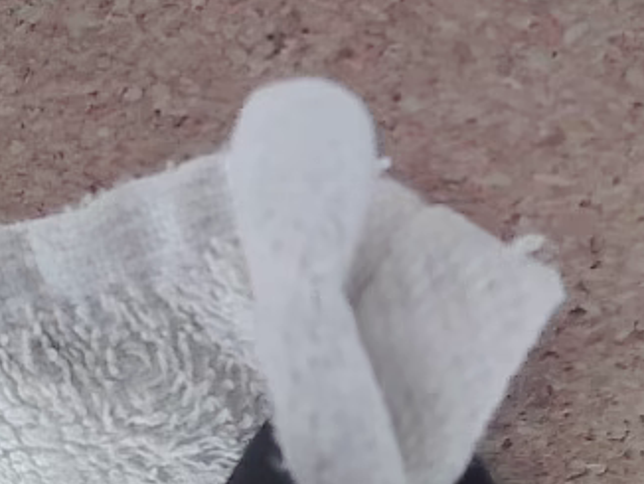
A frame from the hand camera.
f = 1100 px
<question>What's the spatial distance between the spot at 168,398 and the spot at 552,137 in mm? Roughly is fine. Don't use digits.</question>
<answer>forty-five millimetres</answer>
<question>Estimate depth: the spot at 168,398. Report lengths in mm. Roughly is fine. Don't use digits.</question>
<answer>one hundred six millimetres</answer>
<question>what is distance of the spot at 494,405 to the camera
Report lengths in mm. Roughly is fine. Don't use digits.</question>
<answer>one hundred one millimetres</answer>
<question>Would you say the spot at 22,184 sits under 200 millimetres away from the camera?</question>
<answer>yep</answer>
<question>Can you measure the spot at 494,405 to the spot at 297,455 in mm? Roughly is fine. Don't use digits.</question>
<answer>twenty-four millimetres</answer>
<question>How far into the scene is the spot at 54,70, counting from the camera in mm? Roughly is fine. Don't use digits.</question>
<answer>one hundred five millimetres</answer>
